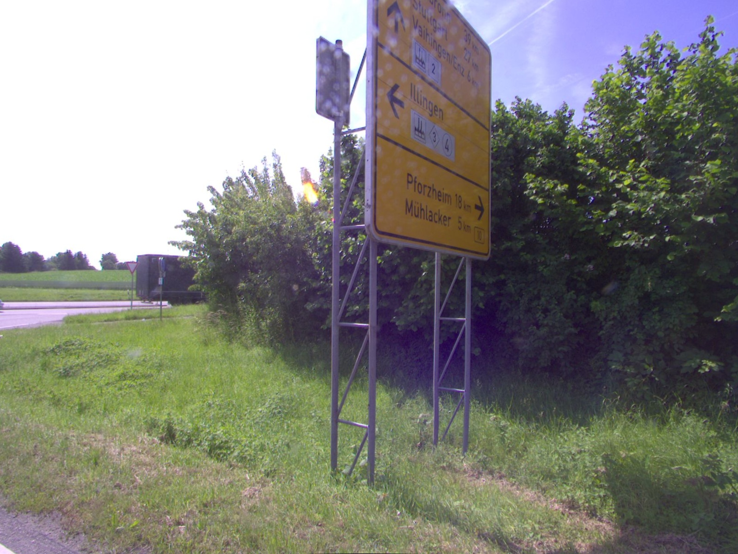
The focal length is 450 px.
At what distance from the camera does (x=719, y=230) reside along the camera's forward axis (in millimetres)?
5989

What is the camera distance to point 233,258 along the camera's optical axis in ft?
46.7

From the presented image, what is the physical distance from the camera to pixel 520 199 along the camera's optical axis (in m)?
8.40

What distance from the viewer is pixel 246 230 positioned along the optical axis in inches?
409

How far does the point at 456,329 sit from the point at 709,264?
3504mm

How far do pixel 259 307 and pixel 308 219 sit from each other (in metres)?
4.39

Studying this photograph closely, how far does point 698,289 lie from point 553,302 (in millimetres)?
1919

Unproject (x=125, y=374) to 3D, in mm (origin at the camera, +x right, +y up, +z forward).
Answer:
(-4730, -1815, 8702)

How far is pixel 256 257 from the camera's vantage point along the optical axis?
13398mm

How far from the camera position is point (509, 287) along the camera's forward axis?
7.95m

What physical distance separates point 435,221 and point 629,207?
11.3 feet

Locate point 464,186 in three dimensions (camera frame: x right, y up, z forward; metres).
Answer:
(1.06, 0.97, 5.10)

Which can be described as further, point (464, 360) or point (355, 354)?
point (355, 354)

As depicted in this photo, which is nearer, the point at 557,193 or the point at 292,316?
the point at 557,193

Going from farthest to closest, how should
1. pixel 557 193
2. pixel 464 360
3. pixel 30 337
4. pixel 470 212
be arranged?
1. pixel 30 337
2. pixel 464 360
3. pixel 557 193
4. pixel 470 212

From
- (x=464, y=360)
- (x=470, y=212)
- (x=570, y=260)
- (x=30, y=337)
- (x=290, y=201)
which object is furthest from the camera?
(x=30, y=337)

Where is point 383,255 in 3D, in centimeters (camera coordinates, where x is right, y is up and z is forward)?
(24, 34, 743)

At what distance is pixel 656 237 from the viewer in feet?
19.7

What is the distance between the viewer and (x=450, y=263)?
24.5 feet

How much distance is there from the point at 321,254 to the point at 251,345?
2805 millimetres

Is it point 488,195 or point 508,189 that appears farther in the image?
point 508,189

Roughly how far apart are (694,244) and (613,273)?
63.9 inches

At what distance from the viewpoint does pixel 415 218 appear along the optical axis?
13.6ft
